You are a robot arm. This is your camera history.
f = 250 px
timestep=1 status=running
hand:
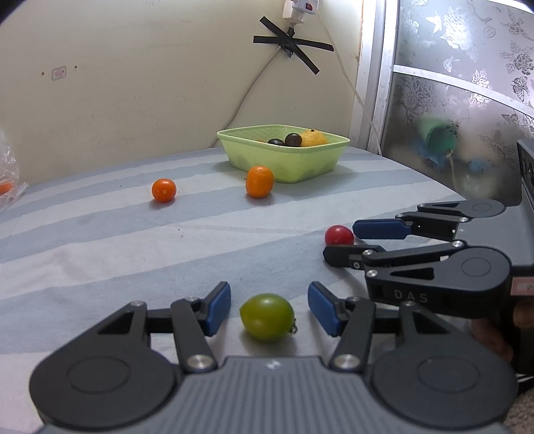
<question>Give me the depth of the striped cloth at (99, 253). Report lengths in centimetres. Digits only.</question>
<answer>18.3</answer>
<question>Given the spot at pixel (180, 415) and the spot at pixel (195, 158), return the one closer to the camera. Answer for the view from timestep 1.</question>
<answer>spot at pixel (180, 415)</answer>
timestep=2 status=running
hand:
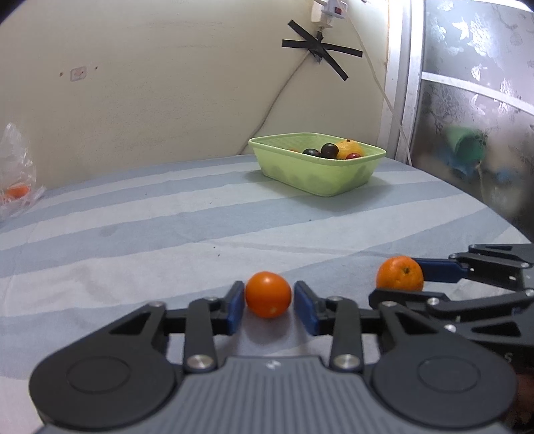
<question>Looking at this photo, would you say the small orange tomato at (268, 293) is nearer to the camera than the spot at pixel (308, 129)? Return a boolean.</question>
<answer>true</answer>
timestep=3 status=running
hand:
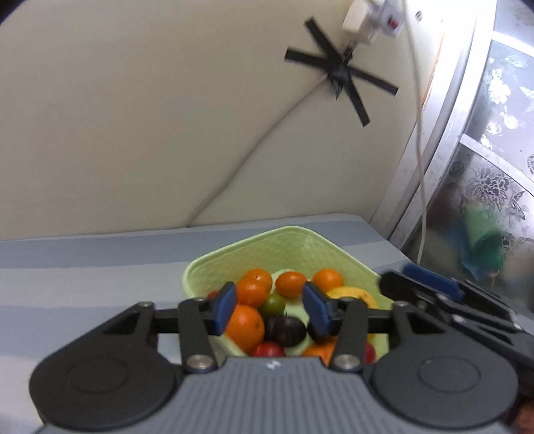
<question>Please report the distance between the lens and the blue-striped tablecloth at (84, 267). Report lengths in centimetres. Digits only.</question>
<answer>21.8</answer>
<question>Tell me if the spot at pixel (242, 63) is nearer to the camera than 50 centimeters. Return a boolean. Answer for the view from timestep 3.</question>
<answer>true</answer>
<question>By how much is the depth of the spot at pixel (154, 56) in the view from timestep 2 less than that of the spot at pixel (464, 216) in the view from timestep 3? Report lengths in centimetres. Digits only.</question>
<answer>7.1</answer>
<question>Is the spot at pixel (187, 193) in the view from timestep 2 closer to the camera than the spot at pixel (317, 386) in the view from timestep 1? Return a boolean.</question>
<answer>false</answer>
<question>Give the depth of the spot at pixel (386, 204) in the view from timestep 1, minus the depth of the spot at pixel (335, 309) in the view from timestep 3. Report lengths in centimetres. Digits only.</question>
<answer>19.9</answer>
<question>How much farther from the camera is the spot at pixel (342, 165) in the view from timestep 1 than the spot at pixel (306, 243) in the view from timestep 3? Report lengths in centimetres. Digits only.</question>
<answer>13.6</answer>
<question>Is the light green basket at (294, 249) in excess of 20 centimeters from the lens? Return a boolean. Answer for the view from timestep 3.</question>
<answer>true</answer>
